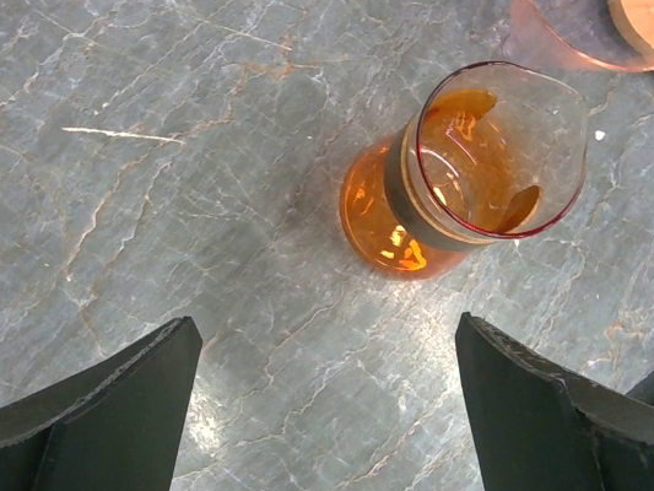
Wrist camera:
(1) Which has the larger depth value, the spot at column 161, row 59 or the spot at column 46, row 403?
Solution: spot at column 161, row 59
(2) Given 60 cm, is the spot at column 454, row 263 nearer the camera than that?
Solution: Yes.
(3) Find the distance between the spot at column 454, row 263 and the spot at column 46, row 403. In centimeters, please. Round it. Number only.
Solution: 26
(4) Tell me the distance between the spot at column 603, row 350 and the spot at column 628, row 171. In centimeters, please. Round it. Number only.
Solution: 12
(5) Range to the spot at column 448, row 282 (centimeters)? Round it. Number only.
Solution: 33
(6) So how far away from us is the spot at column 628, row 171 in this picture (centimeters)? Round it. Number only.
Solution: 36
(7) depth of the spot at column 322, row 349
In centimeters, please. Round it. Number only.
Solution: 32
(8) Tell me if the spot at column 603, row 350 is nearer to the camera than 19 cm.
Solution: No.
